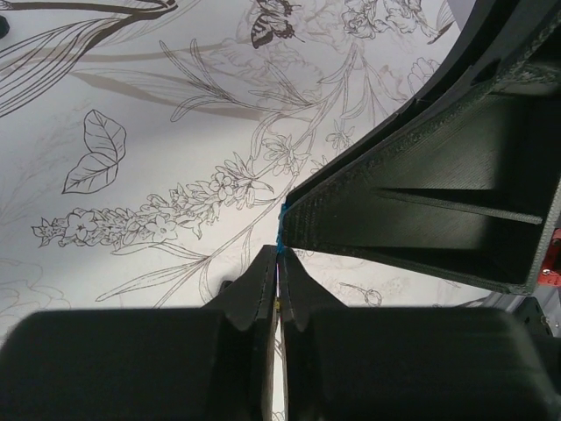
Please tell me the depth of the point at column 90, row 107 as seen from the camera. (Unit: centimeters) Roughly 25.0 centimeters.
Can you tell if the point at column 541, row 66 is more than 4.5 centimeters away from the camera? Yes.
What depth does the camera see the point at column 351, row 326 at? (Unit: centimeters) Roughly 3.3 centimeters.
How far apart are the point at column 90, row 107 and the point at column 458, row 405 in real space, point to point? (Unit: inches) Roughly 11.2 inches.
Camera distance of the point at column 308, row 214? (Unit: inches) Roughly 4.6 inches.
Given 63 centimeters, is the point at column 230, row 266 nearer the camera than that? Yes.
